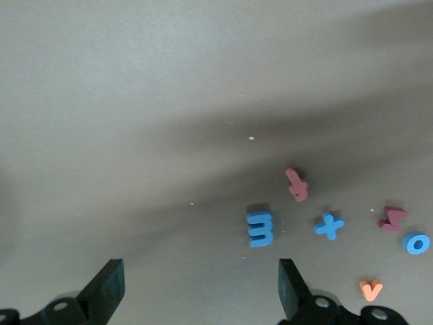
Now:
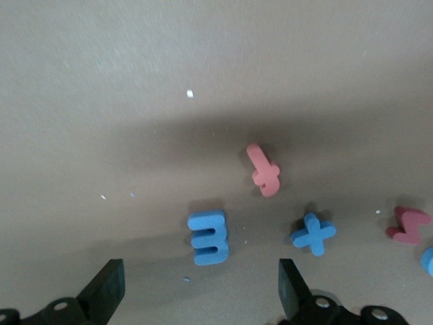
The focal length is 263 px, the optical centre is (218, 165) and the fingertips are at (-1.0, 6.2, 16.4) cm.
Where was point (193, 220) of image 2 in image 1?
[250, 217]
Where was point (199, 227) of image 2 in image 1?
[254, 222]
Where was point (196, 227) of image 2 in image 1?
[252, 222]
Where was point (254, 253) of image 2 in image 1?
[289, 239]
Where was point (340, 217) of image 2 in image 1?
[347, 214]
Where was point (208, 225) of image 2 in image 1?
[260, 220]
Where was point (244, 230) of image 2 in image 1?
[283, 223]
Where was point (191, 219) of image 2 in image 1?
[249, 217]
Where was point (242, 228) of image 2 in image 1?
[281, 222]
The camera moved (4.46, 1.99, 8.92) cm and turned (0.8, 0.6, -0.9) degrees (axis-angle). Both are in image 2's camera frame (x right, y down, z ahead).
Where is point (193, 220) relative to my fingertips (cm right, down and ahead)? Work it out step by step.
Match in image 1: (250, 217)
Lens distortion: small
Without the rotation = (250, 217) rotated by (-0.8, -0.6, 0.9) degrees = (246, 221)
Parallax in x = 246 - 193 = 53 px
Pixels from centre = 246 - 218 = 28 px
Depth = (focal length * move right - pixels from centre * move ahead) / parallax = (263 * 4.46 - 28 * 8.92) / 53 = (1172.98 - 249.76) / 53 = 923.22 / 53 = 17.4 cm
Right of the camera = (x - centre x) * depth / focal length = (193 - 218) * 17.4 / 263 = -1.7 cm
Down from the camera = (y - centre y) * depth / focal length = (220 - 165) * 17.4 / 263 = 3.6 cm
Offset = (right, down, depth) - fingertips = (-1.7, 3.6, 17.4) - (-1.0, 6.2, 16.4) = (-0.7, -2.6, 1.0) cm
Would the fingertips close on that exact spot? no
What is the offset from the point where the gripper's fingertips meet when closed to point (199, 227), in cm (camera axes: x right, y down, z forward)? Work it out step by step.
Match in image 1: (254, 222)
Lens distortion: small
Without the rotation = (254, 222) rotated by (-0.8, -0.6, 0.9) degrees = (250, 226)
Parallax in x = 250 - 199 = 51 px
Pixels from centre = 250 - 218 = 32 px
Depth = (focal length * move right - pixels from centre * move ahead) / parallax = (263 * 4.46 - 32 * 8.92) / 51 = (1172.98 - 285.44) / 51 = 887.54 / 51 = 17.4 cm
Right of the camera = (x - centre x) * depth / focal length = (199 - 218) * 17.4 / 263 = -1.3 cm
Down from the camera = (y - centre y) * depth / focal length = (227 - 165) * 17.4 / 263 = 4.1 cm
Offset = (right, down, depth) - fingertips = (-1.3, 4.1, 17.4) - (-1.0, 6.2, 16.4) = (-0.3, -2.1, 1.0) cm
Would the fingertips close on that exact spot? no
